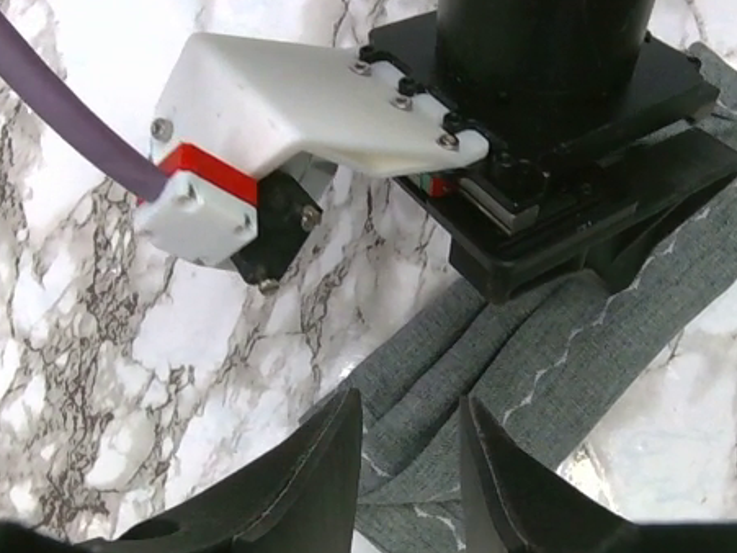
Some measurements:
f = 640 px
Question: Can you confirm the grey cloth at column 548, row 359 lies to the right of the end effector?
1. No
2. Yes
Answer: 2

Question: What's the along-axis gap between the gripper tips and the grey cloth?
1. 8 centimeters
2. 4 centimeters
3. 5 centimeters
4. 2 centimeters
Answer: 1

